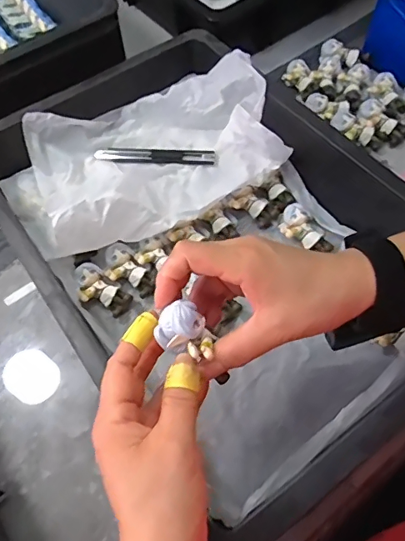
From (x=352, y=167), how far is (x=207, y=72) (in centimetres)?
21.5

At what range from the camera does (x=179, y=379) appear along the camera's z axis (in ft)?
0.89

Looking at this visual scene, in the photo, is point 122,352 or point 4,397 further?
point 4,397

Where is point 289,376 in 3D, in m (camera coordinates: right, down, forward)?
(0.076, 0.093, 0.411)

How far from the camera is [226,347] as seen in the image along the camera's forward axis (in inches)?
11.35

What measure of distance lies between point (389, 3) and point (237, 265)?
43.4cm

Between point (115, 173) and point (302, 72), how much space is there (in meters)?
0.28

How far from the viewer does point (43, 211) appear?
494mm

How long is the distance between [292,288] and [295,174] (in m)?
0.25

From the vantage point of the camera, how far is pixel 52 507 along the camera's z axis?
37.2cm

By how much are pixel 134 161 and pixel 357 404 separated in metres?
0.34

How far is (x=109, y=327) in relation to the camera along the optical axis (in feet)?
1.45

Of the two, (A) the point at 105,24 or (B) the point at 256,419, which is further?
(A) the point at 105,24

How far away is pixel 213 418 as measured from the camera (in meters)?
0.40

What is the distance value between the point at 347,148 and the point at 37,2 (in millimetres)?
537

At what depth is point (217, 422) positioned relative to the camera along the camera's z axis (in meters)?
0.39

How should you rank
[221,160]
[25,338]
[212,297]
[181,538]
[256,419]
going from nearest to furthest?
1. [181,538]
2. [212,297]
3. [256,419]
4. [25,338]
5. [221,160]

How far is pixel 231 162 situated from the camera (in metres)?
0.50

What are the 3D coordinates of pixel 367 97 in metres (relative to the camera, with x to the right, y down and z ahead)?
(0.200, -0.209, 0.568)

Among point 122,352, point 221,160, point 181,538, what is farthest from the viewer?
point 221,160

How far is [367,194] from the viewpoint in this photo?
17.43 inches

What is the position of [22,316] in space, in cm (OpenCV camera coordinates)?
(-18.1, 4.6, 46.3)

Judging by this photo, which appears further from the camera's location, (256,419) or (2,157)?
(2,157)
